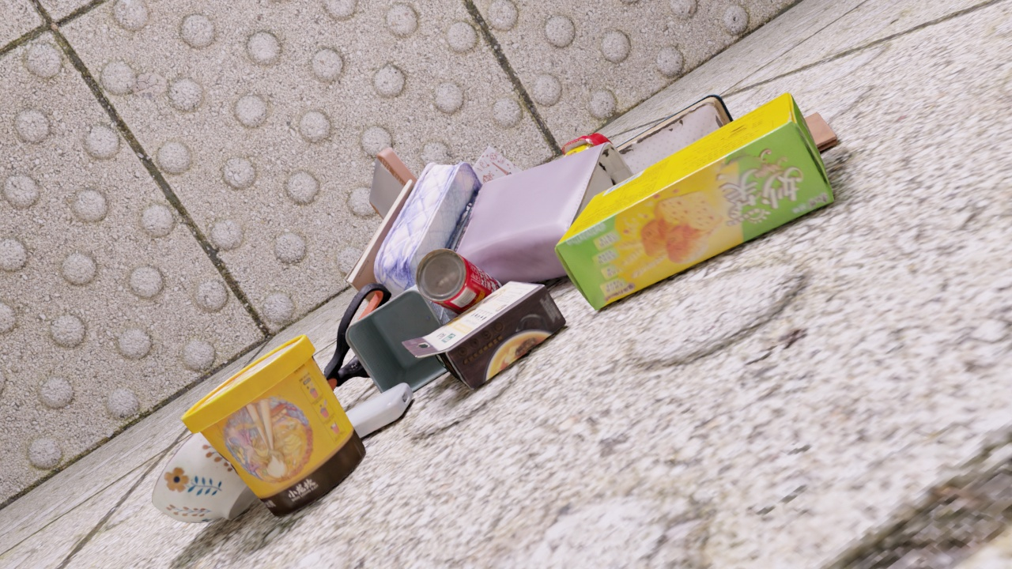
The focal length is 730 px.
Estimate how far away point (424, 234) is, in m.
0.864
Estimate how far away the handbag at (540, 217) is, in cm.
82.4
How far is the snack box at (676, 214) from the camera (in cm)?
62.3
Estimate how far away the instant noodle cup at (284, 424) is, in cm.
61.4
